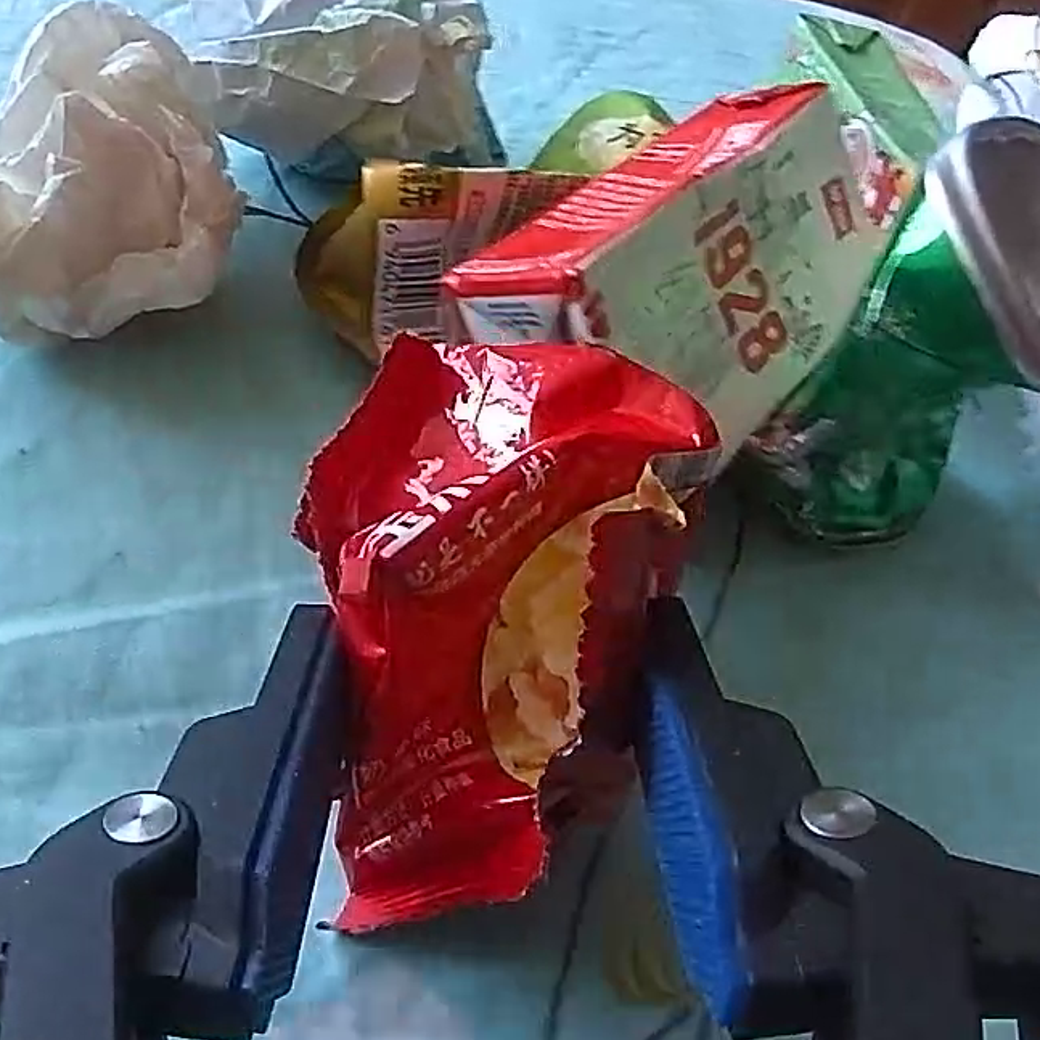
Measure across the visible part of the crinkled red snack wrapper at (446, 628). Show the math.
Real size ≈ 3.5 cm
Endpoints: (329, 587), (621, 691)
Apparent size = √((621 − 329)² + (691 − 587)²) = 310 px
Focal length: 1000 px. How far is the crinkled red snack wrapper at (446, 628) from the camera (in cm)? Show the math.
Depth = focal length × real size / apparent size = 1000 × 3.5 / 310 = 11.3 cm
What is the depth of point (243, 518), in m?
0.168
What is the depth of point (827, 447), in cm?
17.4
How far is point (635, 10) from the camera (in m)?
0.357
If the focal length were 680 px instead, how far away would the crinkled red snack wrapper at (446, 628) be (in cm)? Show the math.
Depth = focal length × real size / apparent size = 680 × 3.5 / 310 = 7.7 cm
